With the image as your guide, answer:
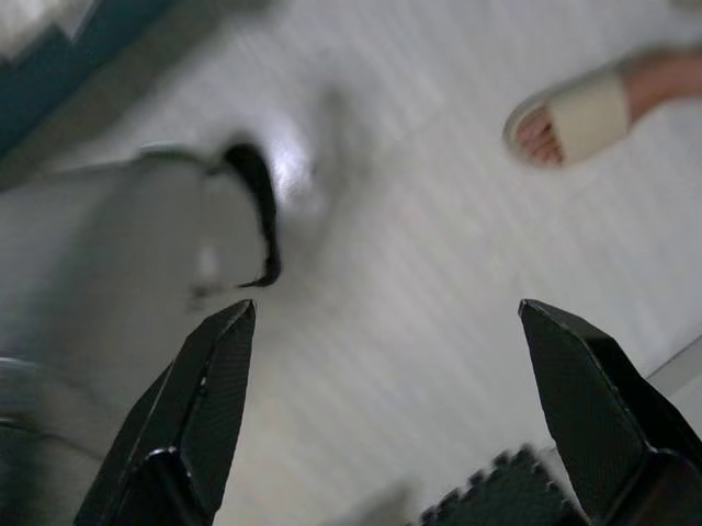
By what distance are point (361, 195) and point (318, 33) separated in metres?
0.206

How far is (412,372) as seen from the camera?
0.669m

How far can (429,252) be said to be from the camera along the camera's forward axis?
0.623 metres

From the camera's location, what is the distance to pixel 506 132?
59.7 centimetres

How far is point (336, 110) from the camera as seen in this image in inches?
22.24

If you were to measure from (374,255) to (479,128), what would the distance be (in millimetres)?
222

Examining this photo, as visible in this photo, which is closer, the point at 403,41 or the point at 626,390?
the point at 626,390

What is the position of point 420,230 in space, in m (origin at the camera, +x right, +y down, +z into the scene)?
(0.096, -0.040, 0.613)

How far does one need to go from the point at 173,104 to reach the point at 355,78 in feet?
0.755

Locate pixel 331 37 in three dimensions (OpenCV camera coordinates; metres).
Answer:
(-0.024, -0.272, 0.541)

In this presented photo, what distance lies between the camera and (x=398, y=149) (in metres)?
0.581

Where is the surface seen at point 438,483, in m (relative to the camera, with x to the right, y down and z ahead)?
(0.143, 0.368, 0.728)

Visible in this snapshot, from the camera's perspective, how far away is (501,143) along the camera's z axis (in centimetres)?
60.1

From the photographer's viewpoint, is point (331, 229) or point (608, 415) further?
point (331, 229)

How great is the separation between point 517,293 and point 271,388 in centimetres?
39.0

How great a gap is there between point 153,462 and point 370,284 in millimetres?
569

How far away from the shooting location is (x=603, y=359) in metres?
0.081

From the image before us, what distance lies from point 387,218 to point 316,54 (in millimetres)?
226

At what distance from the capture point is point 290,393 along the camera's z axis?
26.17 inches

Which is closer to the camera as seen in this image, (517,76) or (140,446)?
(140,446)

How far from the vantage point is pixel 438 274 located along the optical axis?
632 millimetres
